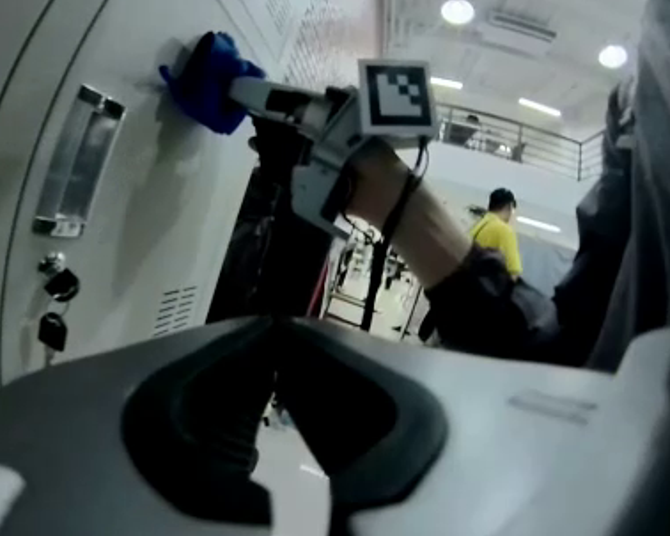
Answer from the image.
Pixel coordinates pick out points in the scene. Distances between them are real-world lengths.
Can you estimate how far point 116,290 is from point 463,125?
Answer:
Around 473.7 centimeters, point to point.
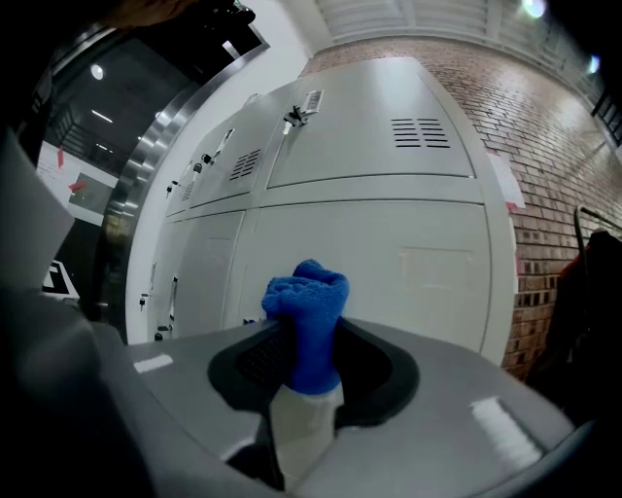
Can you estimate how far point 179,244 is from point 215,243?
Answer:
Around 19.3 centimeters, point to point.
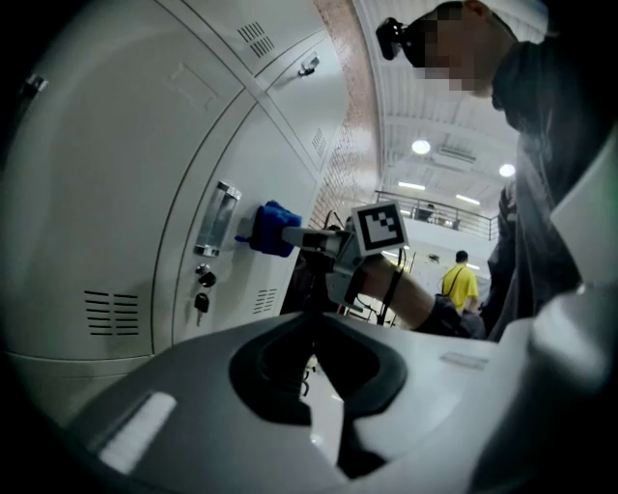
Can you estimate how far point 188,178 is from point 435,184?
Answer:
Around 549.7 centimeters, point to point.
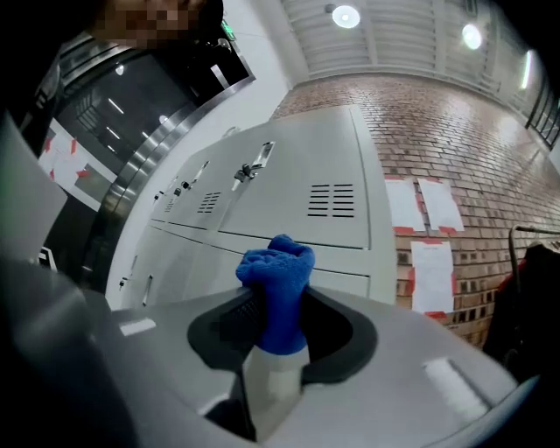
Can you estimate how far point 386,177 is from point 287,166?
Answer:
Around 64.8 centimeters, point to point.
